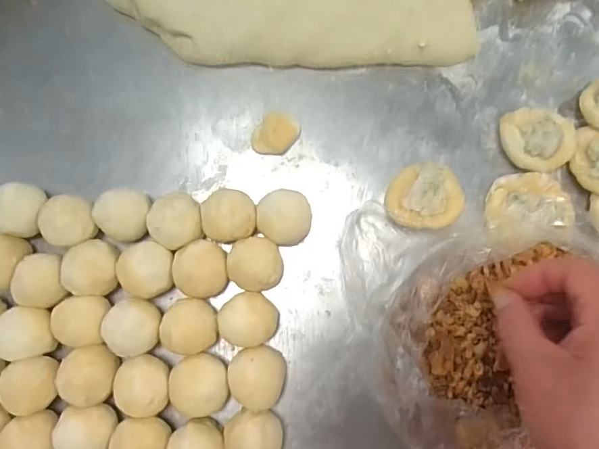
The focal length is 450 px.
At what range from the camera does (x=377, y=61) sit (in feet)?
1.259

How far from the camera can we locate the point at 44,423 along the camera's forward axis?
33.4cm

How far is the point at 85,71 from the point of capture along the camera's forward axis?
1.298 feet

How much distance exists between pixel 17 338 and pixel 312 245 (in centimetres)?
23.6

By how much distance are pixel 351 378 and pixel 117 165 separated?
0.264 m

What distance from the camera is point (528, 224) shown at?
35.4cm

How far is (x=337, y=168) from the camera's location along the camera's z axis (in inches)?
15.12

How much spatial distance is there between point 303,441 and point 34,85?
0.376m

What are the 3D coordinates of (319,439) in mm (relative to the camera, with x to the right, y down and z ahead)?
(16, 169, 355)

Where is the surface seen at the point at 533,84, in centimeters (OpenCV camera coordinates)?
(20.3, -12.1, 39.1)

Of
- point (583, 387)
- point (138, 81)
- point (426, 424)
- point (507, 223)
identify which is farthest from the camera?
point (138, 81)

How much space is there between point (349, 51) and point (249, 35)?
0.084 meters

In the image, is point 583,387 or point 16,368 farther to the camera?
point 16,368

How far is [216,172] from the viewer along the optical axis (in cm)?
38.8

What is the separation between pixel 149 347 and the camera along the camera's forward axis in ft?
1.120

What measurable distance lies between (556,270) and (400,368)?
0.128 meters

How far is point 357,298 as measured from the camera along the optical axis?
1.135ft

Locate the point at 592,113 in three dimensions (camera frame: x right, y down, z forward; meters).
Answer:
(0.239, -0.090, 0.368)

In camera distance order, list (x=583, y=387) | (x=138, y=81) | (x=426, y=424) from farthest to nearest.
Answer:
(x=138, y=81)
(x=426, y=424)
(x=583, y=387)

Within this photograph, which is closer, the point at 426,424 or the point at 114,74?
the point at 426,424

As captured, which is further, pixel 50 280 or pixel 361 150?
pixel 361 150

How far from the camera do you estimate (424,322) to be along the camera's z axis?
1.101ft

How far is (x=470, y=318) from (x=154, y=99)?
1.031 ft
